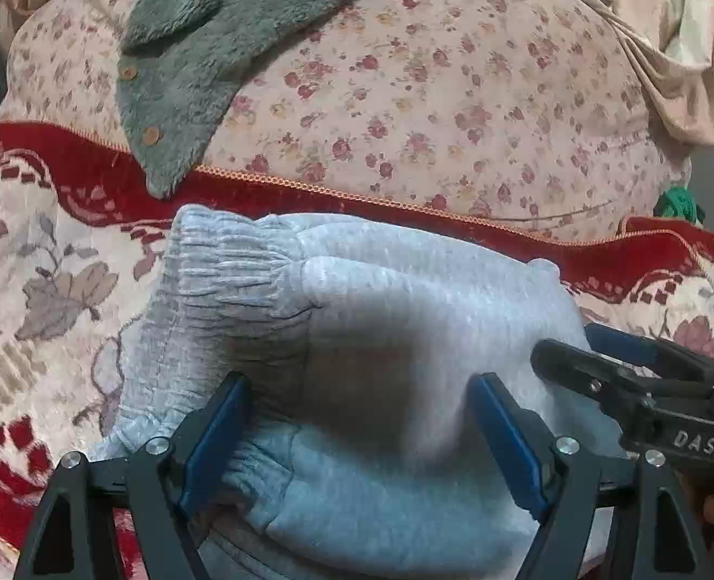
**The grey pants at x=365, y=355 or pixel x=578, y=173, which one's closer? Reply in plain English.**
In the depth comparison of pixel x=578, y=173 and the grey pants at x=365, y=355, the closer one is the grey pants at x=365, y=355.

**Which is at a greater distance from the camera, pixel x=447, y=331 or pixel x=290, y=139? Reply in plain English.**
Comparing pixel x=447, y=331 with pixel x=290, y=139, the object at greater depth is pixel x=290, y=139.

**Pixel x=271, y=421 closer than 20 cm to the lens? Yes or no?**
Yes

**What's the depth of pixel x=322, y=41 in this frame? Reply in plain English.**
Pixel x=322, y=41 sits 39.1 cm from the camera.

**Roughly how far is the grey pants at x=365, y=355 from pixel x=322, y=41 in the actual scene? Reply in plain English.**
The segment joining the grey pants at x=365, y=355 and pixel x=322, y=41 has a length of 47.7 cm.

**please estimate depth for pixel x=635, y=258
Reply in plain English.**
The camera sees pixel x=635, y=258 at a depth of 48.2 cm.

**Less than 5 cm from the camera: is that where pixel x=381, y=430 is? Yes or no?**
No

